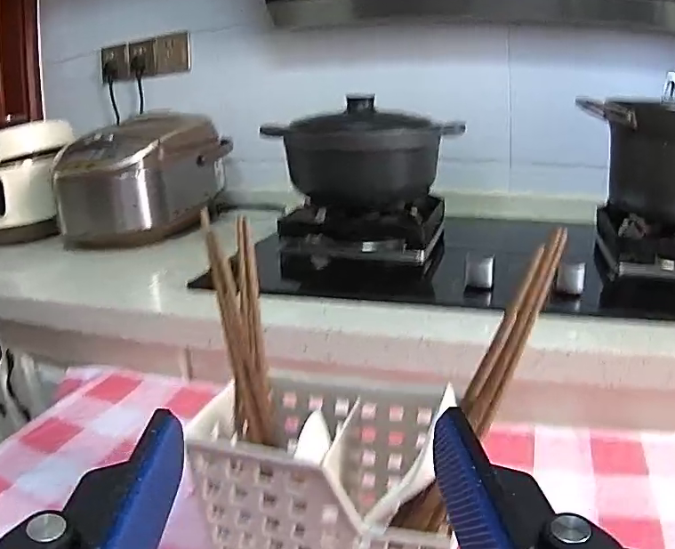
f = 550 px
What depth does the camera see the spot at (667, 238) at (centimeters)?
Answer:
62.0
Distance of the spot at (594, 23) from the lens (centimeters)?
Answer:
87.0
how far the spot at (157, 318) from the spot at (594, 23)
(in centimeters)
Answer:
90.2
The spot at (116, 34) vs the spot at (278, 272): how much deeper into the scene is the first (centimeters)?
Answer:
45.7
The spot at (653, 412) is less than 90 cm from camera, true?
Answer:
Yep.
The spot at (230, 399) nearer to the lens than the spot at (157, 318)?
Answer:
Yep.
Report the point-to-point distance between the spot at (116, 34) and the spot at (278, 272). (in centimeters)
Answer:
86.7
